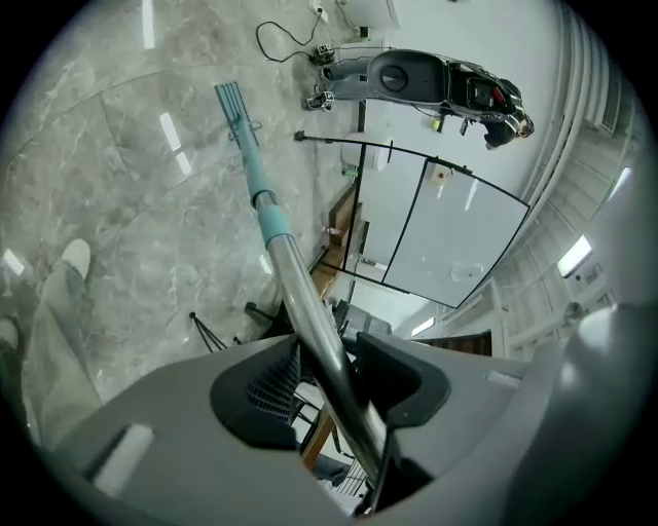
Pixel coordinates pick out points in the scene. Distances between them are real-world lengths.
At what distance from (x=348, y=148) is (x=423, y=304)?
413.0cm

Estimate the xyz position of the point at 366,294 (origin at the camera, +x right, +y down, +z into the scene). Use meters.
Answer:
(1.100, 0.965, 4.478)

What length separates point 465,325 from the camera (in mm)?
2212

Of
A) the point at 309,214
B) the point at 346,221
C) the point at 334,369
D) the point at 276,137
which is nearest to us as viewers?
the point at 334,369

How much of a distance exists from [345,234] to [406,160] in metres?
1.408

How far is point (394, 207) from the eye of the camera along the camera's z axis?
7.980ft

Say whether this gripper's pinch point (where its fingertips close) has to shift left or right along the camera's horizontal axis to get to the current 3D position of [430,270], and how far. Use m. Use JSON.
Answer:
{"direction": "right", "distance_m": 0.933}

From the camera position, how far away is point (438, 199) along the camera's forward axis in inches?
37.09

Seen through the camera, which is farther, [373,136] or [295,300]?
[373,136]

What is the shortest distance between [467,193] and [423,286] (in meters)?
0.949

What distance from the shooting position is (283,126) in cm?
71.4

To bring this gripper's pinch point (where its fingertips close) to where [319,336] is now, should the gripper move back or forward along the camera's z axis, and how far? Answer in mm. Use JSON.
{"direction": "back", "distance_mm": 20}

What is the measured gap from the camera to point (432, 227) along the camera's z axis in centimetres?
108.1

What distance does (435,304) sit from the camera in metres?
3.580

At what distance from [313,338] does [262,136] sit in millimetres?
937

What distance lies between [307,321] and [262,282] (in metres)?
1.081

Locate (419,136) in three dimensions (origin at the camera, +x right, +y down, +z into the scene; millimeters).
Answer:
(1179, -1644, 1519)

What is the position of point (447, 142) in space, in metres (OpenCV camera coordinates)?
(1.522, -1.545, 1.405)

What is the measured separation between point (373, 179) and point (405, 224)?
58.47 inches

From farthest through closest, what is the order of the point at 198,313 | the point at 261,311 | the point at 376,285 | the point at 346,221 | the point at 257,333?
the point at 376,285 > the point at 346,221 > the point at 257,333 > the point at 261,311 > the point at 198,313

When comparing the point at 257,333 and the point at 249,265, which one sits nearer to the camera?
the point at 249,265

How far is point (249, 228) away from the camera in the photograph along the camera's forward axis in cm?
79.7

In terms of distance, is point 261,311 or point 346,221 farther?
point 346,221

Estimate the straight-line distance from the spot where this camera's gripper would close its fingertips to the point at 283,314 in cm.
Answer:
121.6

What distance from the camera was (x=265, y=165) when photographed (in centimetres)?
73.4

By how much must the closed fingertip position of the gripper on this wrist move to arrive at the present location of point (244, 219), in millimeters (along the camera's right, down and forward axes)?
(-457, -278, 633)

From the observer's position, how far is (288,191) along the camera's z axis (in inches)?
39.53
